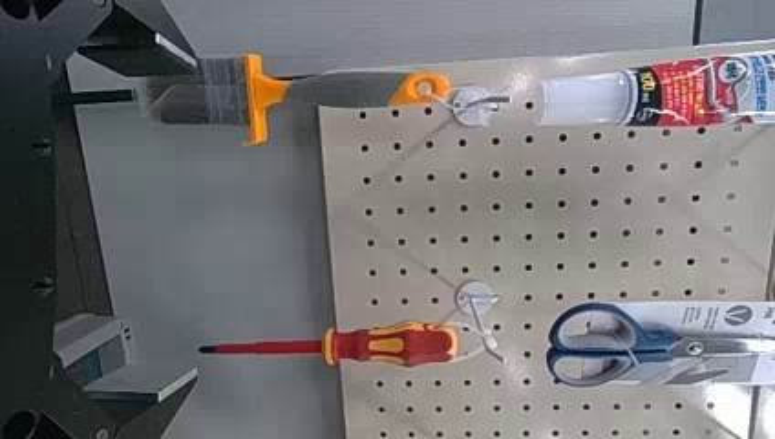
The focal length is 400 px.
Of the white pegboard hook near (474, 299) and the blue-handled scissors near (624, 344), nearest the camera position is the blue-handled scissors.
